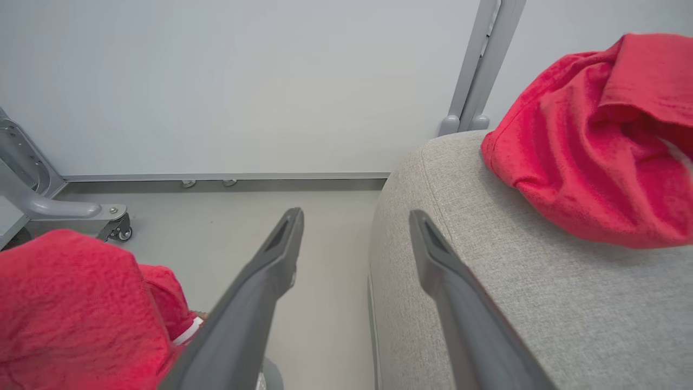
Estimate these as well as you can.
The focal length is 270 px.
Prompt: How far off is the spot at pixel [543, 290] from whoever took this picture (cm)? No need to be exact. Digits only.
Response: 17

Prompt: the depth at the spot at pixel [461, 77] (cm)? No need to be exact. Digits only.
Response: 53

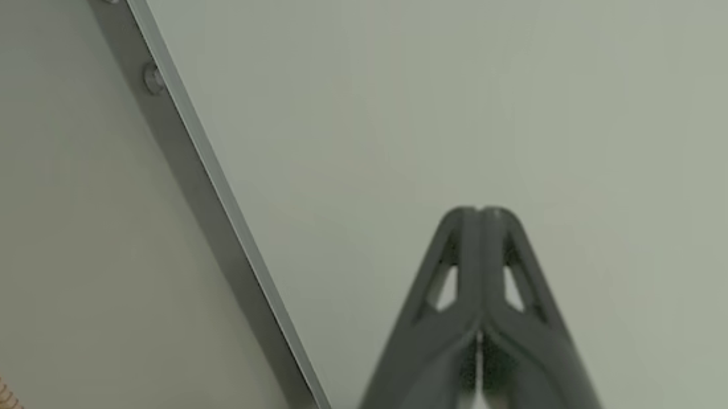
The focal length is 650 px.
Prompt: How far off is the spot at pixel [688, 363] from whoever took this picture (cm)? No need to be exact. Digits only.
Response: 72

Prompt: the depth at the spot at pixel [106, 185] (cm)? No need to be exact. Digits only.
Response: 70

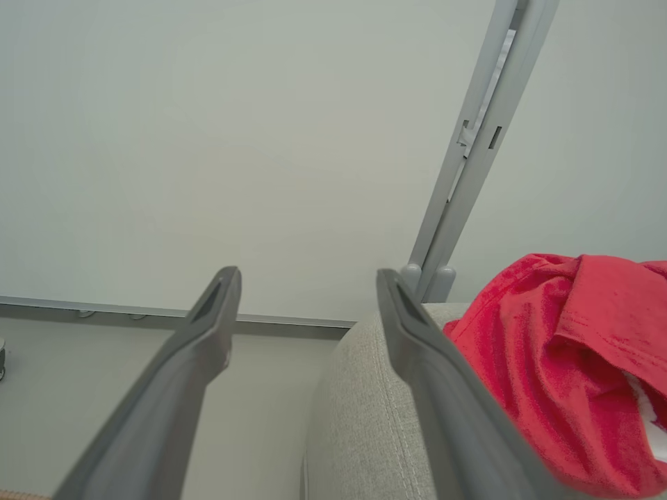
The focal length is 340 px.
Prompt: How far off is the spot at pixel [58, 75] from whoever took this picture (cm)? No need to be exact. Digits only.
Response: 42

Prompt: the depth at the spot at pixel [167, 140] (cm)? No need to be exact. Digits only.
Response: 49

